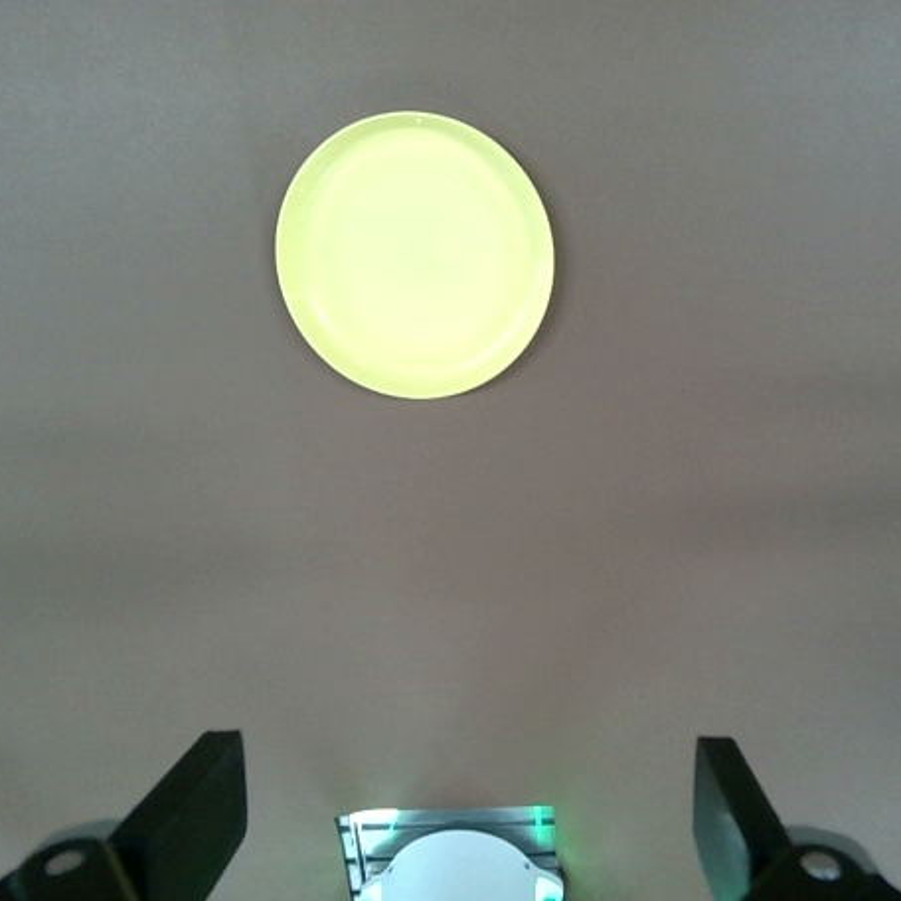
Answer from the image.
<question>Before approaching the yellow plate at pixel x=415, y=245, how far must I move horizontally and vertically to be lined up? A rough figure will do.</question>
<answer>62 millimetres to the left / 174 millimetres up</answer>
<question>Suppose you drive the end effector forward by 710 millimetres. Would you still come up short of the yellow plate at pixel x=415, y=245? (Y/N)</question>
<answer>N</answer>
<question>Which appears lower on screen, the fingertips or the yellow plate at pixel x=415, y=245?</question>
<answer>the fingertips</answer>
